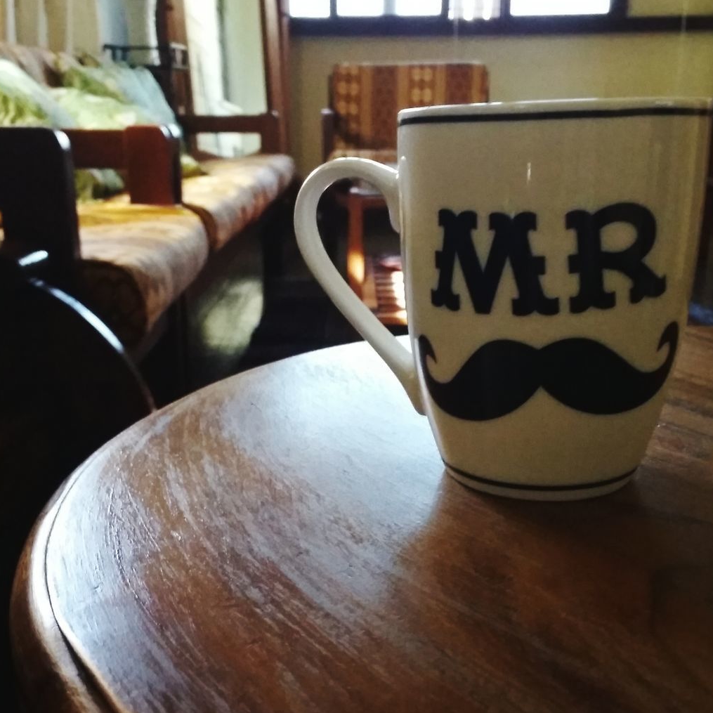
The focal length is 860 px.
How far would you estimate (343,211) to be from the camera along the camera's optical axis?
3134 mm

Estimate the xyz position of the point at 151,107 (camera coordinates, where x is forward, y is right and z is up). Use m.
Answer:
(2.54, -0.60, 0.73)

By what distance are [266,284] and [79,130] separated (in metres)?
1.64

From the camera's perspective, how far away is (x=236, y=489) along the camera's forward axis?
33 cm

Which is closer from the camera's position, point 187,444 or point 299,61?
point 187,444

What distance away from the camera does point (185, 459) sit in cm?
36

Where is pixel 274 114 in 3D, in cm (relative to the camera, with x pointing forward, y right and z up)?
(282, -27, 79)

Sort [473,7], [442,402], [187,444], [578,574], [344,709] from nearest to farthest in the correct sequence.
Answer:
1. [344,709]
2. [578,574]
3. [442,402]
4. [187,444]
5. [473,7]

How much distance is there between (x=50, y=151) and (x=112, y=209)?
2.09 feet

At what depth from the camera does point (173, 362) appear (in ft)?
4.65

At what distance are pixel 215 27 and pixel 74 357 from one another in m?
3.63

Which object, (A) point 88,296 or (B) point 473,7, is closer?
(A) point 88,296

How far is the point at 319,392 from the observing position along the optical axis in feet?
1.48

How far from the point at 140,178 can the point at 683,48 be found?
3.26m

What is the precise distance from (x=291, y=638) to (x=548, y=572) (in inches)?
3.4

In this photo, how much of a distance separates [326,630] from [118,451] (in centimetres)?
17

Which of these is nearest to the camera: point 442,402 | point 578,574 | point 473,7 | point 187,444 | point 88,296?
point 578,574

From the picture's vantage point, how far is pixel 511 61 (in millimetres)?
3994

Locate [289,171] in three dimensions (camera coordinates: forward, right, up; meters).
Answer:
(3.06, -0.24, 0.66)

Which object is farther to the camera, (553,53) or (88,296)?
(553,53)

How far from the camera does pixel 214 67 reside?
3958mm

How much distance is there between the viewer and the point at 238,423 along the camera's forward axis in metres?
0.40

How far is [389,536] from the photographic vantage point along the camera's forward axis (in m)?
0.29
